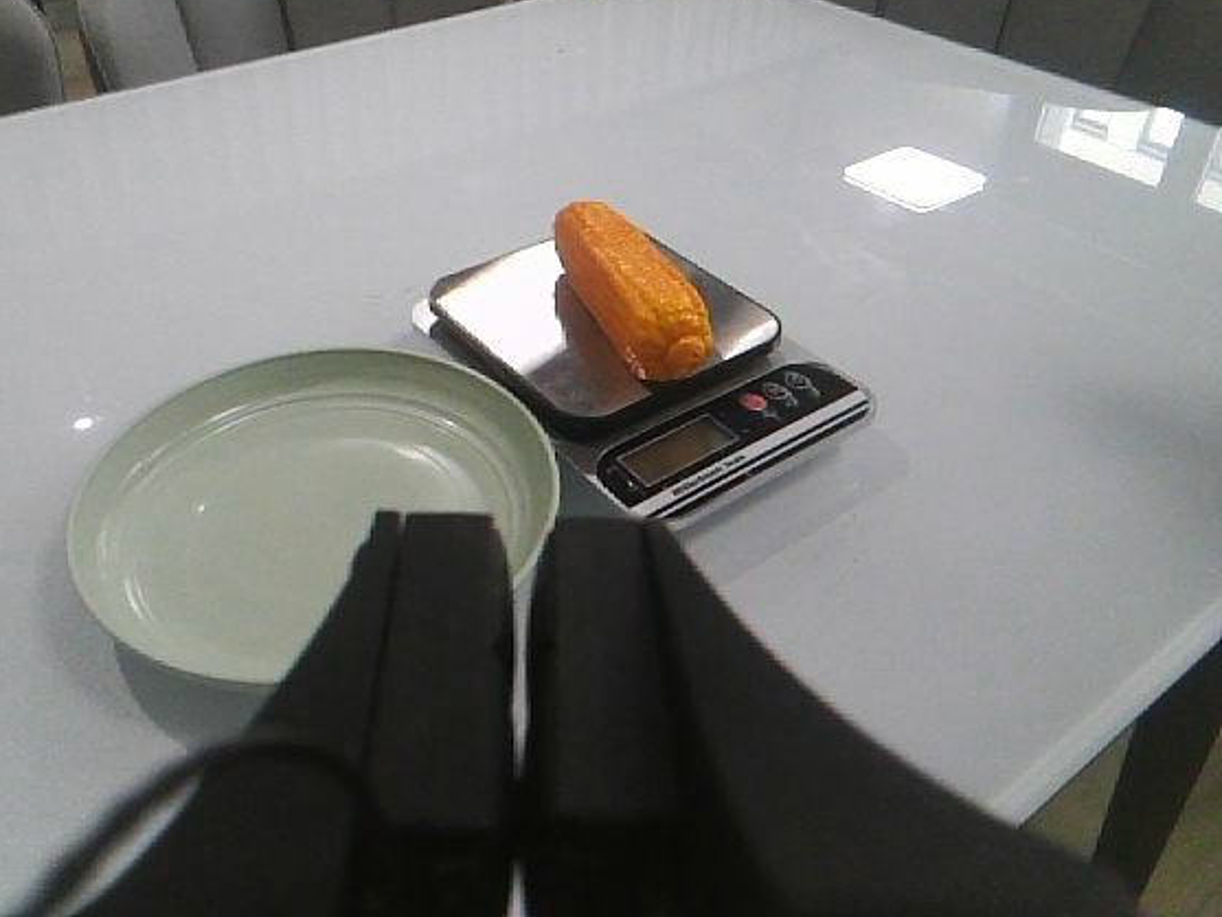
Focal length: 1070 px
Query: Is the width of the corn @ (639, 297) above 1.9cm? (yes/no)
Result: Yes.
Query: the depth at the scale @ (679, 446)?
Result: About 47.4cm.
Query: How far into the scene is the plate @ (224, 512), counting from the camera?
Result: About 46.4cm.
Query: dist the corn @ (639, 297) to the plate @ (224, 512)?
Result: About 20.4cm.
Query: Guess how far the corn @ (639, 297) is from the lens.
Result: About 47.9cm.
